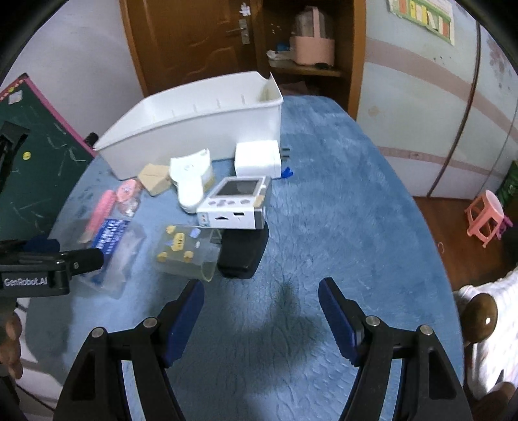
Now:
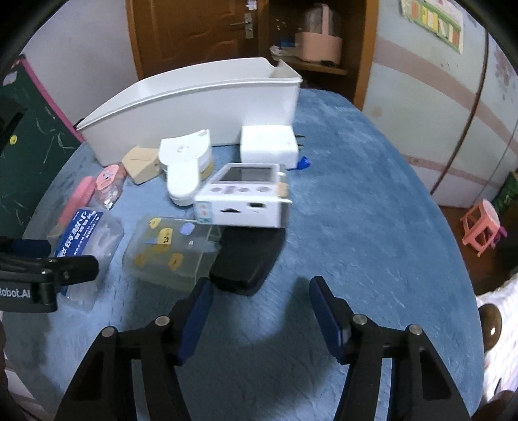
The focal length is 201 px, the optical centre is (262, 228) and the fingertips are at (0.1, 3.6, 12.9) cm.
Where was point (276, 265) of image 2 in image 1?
[262, 255]
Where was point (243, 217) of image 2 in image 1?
[230, 223]
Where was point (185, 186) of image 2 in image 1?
[192, 198]
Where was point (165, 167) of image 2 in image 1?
[175, 183]
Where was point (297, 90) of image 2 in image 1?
[280, 110]
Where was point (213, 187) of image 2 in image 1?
[210, 201]
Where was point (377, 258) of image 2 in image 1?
[346, 250]
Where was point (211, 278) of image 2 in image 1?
[217, 267]
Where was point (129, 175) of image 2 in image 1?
[145, 188]
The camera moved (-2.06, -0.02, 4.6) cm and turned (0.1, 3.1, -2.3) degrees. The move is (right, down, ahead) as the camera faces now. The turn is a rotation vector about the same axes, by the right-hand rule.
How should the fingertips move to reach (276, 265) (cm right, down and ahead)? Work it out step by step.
Same point in image 1: (262, 255)
Lens distortion: small
Without the rotation = (262, 255) rotated by (-0.1, -3.1, 2.3) degrees = (250, 255)
Shift in x = 250 - 276 = -26 px
Pixels from centre = 250 - 262 = -12 px
Depth = (focal length × move right - pixels from centre × move ahead) / shift = (201 × (-2.06) - (-12) × 4.6) / (-26) = (-414.06 - (-55.2)) / (-26) = -358.86 / (-26) = 13.8 cm
Right of the camera = (x - centre x) × depth / focal length = (276 - 262) × 13.8 / 201 = 1.0 cm
Down from the camera = (y - centre y) × depth / focal length = (265 - 228) × 13.8 / 201 = 2.5 cm
From the fingertips = (right, down, depth) - fingertips = (1.0, 2.5, 13.8) - (0.1, 3.6, 12.9) = (0.9, -1.1, 0.9) cm
Would closing now pinch that exact spot? maybe
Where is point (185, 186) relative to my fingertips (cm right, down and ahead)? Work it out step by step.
Same point in image 1: (192, 198)
Lens distortion: small
Without the rotation = (192, 198) rotated by (-0.1, -3.1, 2.3) degrees = (181, 195)
Shift in y = 195 - 186 = 9 px, too small to triangulate
Depth ≈ 14.9 cm
Right of the camera ≈ -6.1 cm
Down from the camera ≈ -3.3 cm
From the fingertips = (right, down, depth) - fingertips = (-6.1, -3.3, 14.9) - (0.1, 3.6, 12.9) = (-6.2, -6.9, 2.0) cm
Would closing now pinch that exact spot? no
